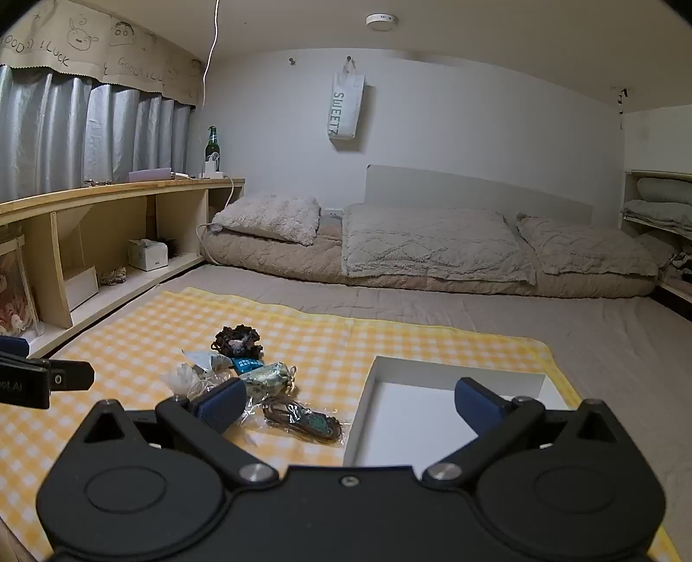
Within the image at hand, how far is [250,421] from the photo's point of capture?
1.390ft

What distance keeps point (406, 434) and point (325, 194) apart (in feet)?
3.825

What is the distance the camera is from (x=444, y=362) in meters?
0.624

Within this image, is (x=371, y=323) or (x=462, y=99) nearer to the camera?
(x=371, y=323)

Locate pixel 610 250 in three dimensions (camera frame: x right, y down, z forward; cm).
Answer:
(109.0, -21.4, 103.8)

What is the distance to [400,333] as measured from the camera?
72.8 centimetres

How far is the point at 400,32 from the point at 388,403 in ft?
4.287

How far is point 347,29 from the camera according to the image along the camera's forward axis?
939 mm

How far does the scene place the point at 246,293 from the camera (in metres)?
0.886

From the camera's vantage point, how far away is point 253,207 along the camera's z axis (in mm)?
1095

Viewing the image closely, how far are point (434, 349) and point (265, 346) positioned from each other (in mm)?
355

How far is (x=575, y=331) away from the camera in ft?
2.513

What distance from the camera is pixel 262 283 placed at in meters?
0.975

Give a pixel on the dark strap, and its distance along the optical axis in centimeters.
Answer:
(303, 422), 41.5 centimeters

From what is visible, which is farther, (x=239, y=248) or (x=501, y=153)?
(x=501, y=153)

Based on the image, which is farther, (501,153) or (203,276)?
(501,153)

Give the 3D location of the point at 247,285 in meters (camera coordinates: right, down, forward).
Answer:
(-0.326, -0.045, 0.946)

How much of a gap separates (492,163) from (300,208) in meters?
0.868

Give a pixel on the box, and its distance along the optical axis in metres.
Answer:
[415, 424], 0.441 metres
